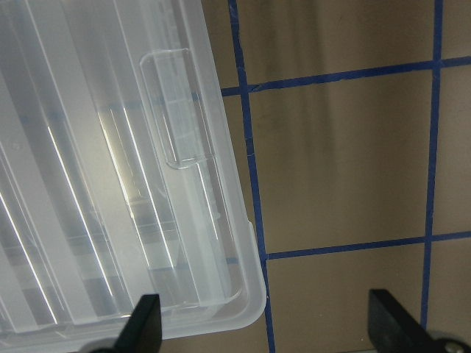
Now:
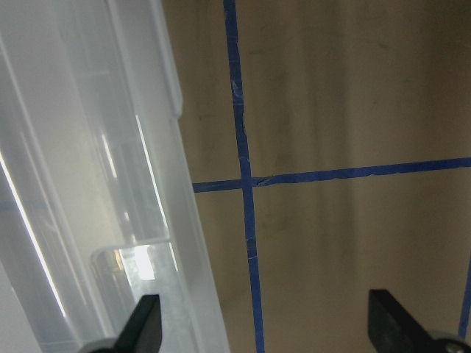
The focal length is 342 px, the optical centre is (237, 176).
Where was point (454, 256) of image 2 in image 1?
[416, 149]
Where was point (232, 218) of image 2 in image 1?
[233, 120]
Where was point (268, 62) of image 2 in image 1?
out of view
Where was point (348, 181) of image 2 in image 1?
[324, 85]
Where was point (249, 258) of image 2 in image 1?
[248, 155]
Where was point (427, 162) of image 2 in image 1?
[386, 67]
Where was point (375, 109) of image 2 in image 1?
[341, 24]
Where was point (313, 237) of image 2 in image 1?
[299, 135]
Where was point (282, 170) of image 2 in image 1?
[271, 78]
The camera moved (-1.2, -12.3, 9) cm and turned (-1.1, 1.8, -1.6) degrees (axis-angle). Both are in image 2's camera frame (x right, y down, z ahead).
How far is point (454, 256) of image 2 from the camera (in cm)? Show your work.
Same point in image 1: (416, 149)
Lens distortion: small
Corrected for the turn = (416, 149) rotated by (1.1, -1.8, 1.6) degrees = (404, 148)
Disparity in y = 148 - 256 = -108 px
Pixels from centre = 148 - 176 = -28 px
Depth = (focal length · move down - pixels from centre · move ahead) / disparity = (342 · (-12.3) - (-28) · 9) / (-108) = (-4206.6 - (-252)) / (-108) = -3954.6 / (-108) = 36.6 cm
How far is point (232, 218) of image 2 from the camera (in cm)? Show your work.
Same point in image 1: (233, 120)
Lens distortion: small
Corrected for the turn = (233, 120) rotated by (1.1, -1.8, 1.6) degrees = (224, 113)
Disparity in y = 113 - 218 = -105 px
Pixels from centre = 113 - 176 = -63 px
Depth = (focal length · move down - pixels from centre · move ahead) / disparity = (342 · (-12.3) - (-63) · 9) / (-105) = (-4206.6 - (-567)) / (-105) = -3639.6 / (-105) = 34.7 cm
